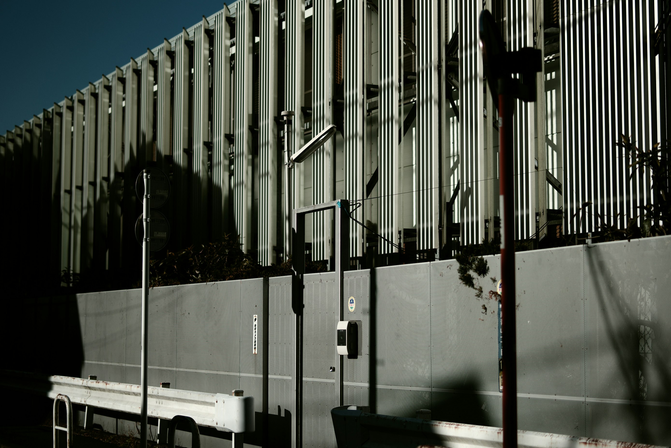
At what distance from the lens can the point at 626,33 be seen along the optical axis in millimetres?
12792

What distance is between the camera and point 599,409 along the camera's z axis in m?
7.76

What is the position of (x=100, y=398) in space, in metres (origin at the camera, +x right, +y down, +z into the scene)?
(-3.79, 2.81, 13.75)

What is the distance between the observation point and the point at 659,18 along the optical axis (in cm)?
1243

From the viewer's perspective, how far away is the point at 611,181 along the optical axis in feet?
41.3

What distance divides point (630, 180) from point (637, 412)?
5.48 meters

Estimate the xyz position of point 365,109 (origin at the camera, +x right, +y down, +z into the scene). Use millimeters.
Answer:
(634, -2431, 17904)

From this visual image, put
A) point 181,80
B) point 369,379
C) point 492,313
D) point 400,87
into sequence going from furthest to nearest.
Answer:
point 181,80
point 400,87
point 369,379
point 492,313

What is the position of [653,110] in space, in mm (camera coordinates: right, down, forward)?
(4673, -1668, 12352)

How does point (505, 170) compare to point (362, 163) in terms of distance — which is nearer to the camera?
point (505, 170)

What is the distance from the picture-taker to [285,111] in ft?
57.1

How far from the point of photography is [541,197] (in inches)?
548

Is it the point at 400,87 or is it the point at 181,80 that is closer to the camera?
the point at 400,87

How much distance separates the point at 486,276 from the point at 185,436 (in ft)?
22.6

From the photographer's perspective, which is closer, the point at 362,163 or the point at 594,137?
the point at 594,137

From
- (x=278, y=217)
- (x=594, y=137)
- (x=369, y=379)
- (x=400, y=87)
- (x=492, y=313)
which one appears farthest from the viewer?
(x=278, y=217)

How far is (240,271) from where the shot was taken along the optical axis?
16995 mm

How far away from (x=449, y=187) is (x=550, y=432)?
8125mm

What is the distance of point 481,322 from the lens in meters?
9.16

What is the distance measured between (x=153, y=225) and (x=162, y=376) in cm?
567

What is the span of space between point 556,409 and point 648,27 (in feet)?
22.5

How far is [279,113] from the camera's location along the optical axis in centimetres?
2006

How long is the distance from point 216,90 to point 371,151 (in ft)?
21.9
